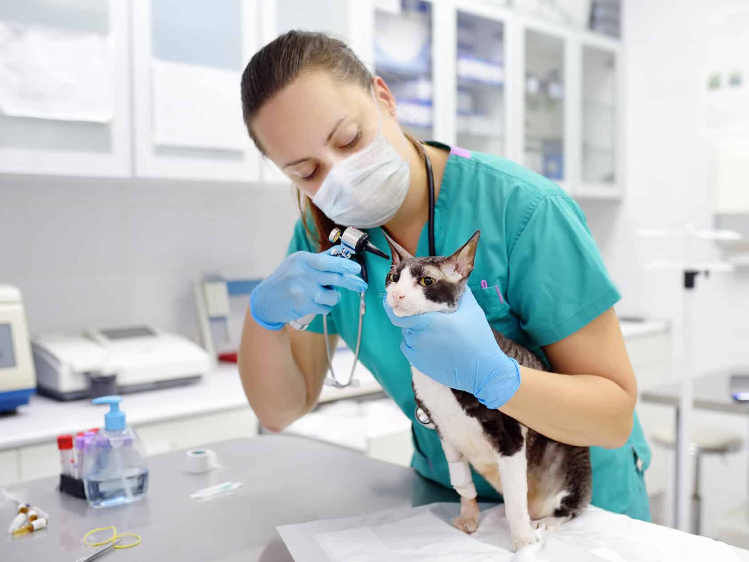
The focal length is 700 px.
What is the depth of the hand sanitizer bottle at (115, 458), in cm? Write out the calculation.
Edge pixels: (102, 397), (121, 505)
Physical span ≈ 17.4 cm
Span in the image = √((121 − 102)² + (505 − 397)²) = 110 px
Distance = focal length × physical span ÷ span in the image = 700 × 17.4 ÷ 110 = 110.7 cm
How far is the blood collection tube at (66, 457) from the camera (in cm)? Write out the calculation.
Edge pixels: (64, 434), (68, 475)
Physical span ≈ 6.9 cm
Span in the image = √((68 − 64)² + (475 − 434)²) = 41 px
Distance = focal length × physical span ÷ span in the image = 700 × 6.9 ÷ 41 = 117.8 cm
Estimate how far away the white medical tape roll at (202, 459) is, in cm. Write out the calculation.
Edge pixels: (185, 464), (219, 464)
Physical span ≈ 6.1 cm
Span in the image = 219 − 185 = 34 px
Distance = focal length × physical span ÷ span in the image = 700 × 6.1 ÷ 34 = 125.6 cm
